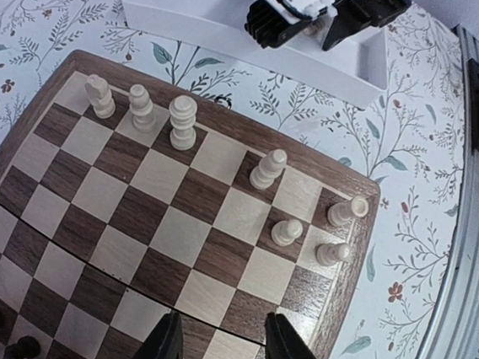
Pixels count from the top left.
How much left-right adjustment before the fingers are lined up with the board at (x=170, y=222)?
left 0.034 metres

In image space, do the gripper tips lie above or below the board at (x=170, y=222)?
below

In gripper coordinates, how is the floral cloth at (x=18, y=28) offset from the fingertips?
left 0.239 metres, up 0.142 metres, forward 0.233 metres

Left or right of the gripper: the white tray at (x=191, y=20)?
left

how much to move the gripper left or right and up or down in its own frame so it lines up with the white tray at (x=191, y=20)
left 0.030 metres, up 0.117 metres

